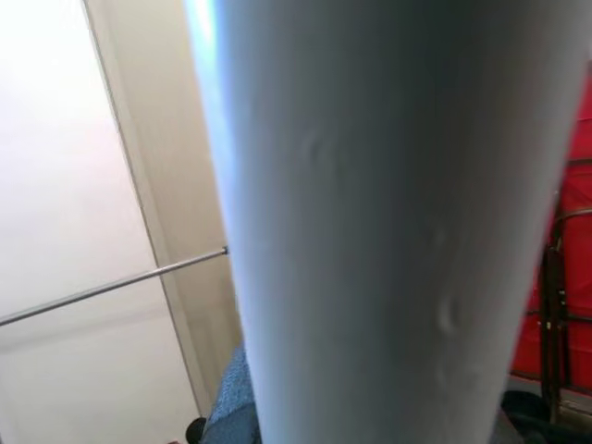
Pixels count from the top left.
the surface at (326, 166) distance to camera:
0.063 meters
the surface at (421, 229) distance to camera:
0.065 meters
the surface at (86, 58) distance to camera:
0.892 meters
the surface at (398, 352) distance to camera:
0.074 meters
